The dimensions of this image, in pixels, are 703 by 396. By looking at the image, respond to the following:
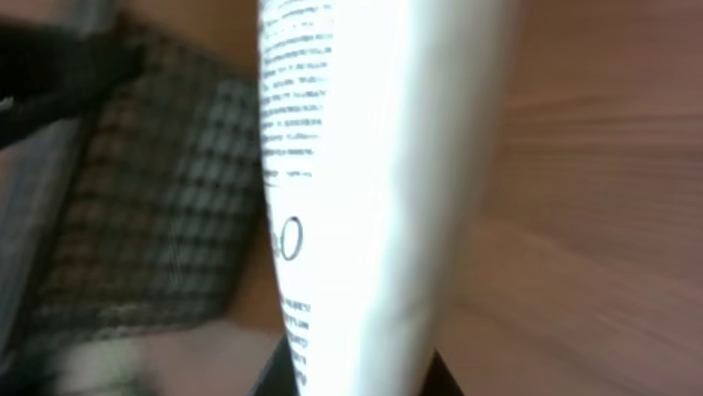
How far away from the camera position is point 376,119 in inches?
2.53

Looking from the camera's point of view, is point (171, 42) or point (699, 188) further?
point (171, 42)

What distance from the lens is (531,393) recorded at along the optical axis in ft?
1.231

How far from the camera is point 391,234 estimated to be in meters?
0.064

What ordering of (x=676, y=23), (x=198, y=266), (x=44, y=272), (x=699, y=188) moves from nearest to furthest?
1. (x=699, y=188)
2. (x=676, y=23)
3. (x=44, y=272)
4. (x=198, y=266)

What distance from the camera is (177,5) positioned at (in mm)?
879

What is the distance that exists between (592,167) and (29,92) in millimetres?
374

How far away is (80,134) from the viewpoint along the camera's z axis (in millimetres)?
478

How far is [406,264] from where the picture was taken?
0.065 metres

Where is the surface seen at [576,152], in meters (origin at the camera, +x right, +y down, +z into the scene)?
(0.180, -0.037, 0.384)

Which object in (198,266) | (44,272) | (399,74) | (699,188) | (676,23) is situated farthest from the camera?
(198,266)

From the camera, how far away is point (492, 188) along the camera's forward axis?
43.4 centimetres

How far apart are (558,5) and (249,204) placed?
42.3 centimetres

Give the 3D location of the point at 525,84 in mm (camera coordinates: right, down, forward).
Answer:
(157, -102, 430)

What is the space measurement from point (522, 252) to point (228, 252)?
1.255ft

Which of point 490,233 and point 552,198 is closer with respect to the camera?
point 552,198

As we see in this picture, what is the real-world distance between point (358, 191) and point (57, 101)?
244mm

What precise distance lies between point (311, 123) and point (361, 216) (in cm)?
1.8

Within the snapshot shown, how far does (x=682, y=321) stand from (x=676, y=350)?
0.060 feet

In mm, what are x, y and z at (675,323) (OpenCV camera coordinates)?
(210, 81, 316)

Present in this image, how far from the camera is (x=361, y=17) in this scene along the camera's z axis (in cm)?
6.7

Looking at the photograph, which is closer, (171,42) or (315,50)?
(315,50)

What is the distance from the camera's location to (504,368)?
39.4 centimetres
